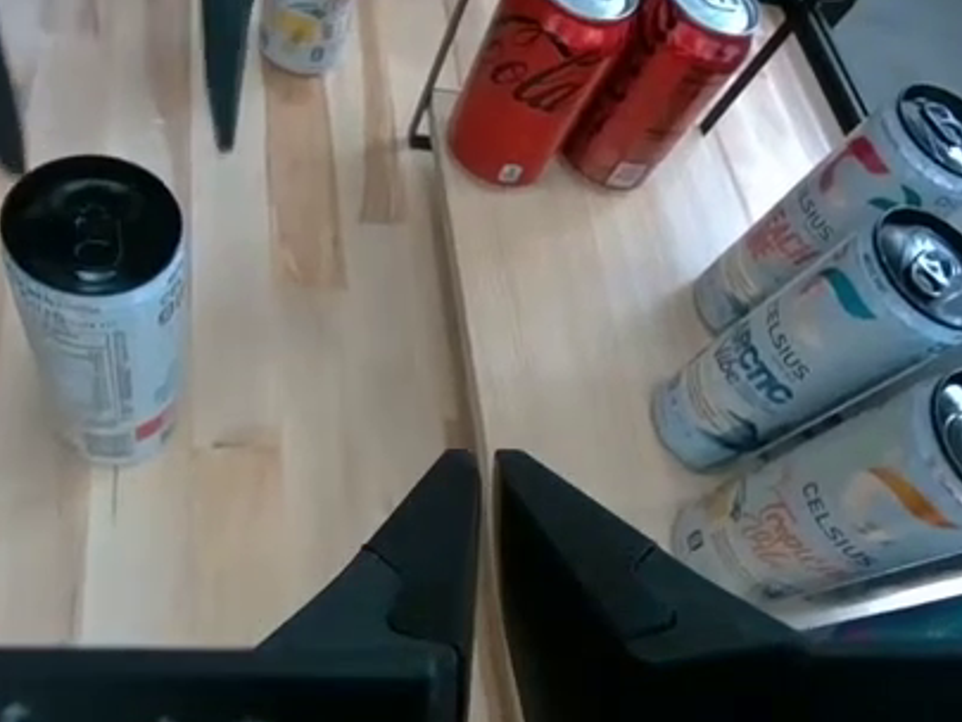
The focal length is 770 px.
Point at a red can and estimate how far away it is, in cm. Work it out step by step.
Position in the image: (554, 41)
Endpoints: (485, 36), (593, 90)
Span in pixels = sqrt((593 - 485)^2 + (90 - 36)^2) = 121 px
Actual span: about 6.1 cm
Depth = focal length * actual span / span in pixels = 770 * 6.1 / 121 = 38.8 cm
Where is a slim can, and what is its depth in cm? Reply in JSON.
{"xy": [896, 295], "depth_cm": 27.5}
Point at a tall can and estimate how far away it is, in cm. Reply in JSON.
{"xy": [93, 236], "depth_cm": 24.4}
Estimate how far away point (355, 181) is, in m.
0.485
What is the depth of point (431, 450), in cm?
41.5
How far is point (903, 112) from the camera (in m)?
0.329
